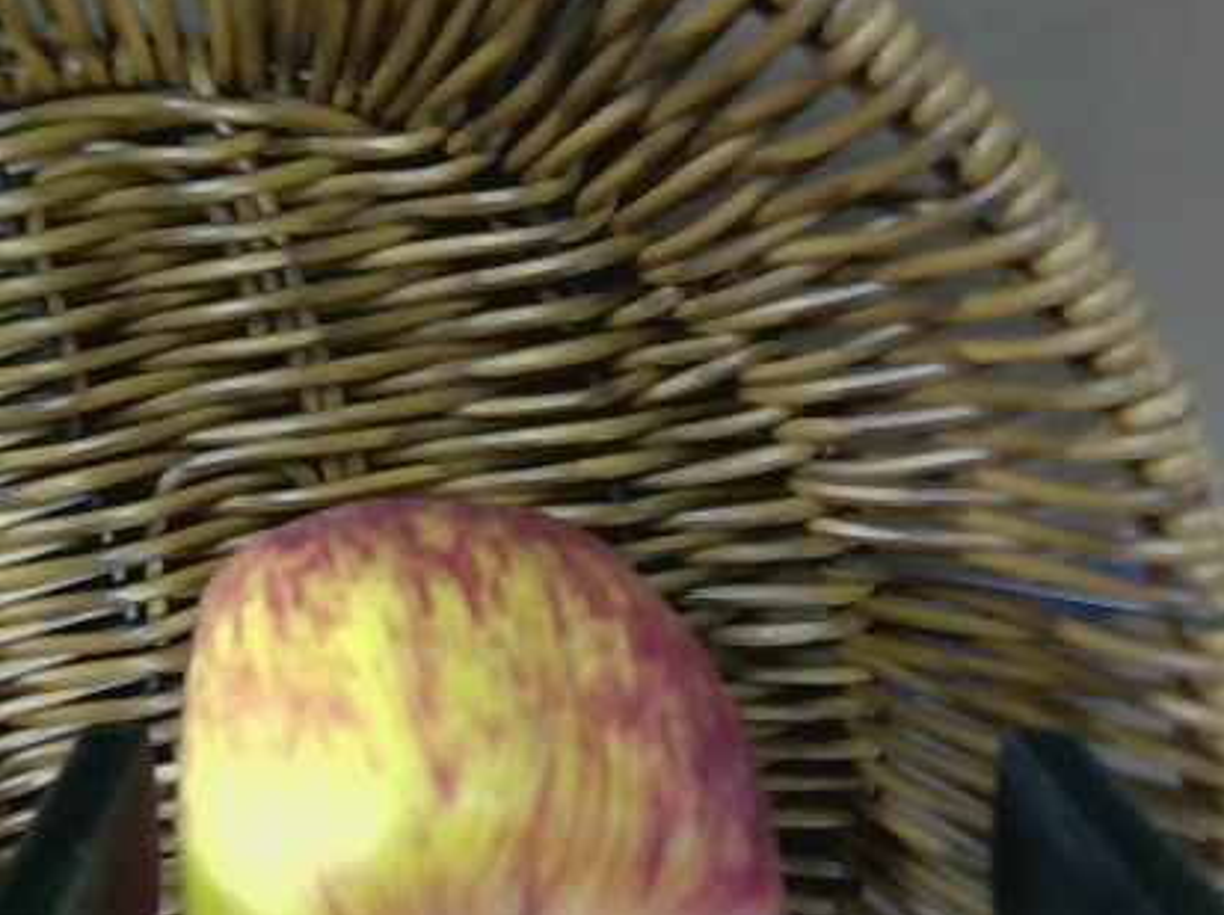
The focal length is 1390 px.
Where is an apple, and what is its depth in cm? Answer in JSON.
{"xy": [472, 803], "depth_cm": 13.6}
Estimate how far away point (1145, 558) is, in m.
0.161
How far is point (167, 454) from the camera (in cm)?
19.2
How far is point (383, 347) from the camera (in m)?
0.190
